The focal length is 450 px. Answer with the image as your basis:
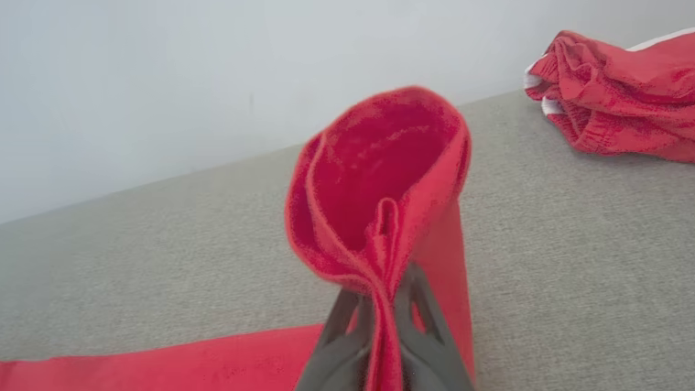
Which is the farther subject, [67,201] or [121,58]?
[67,201]

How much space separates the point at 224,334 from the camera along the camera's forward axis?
25.2 cm

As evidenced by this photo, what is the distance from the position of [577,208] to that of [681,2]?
1.357ft

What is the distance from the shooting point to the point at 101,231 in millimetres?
407

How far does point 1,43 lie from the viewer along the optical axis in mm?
586

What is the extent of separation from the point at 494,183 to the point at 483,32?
1.003 ft

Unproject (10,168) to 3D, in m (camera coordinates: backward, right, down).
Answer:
(-0.675, -0.459, -0.035)

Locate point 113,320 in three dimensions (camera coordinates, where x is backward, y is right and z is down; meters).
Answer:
(-0.292, -0.147, 0.079)

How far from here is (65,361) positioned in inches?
10.54

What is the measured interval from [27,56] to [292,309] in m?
0.531

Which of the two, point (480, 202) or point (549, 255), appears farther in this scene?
point (480, 202)

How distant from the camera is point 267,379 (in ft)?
0.717

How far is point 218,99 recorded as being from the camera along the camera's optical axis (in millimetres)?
604

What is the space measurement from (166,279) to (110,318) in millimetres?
40

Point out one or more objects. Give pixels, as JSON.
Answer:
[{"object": "red cloth", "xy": [374, 175]}]

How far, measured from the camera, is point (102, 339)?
0.280 meters

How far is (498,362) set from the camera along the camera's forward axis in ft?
0.620

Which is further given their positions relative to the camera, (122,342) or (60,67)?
(60,67)
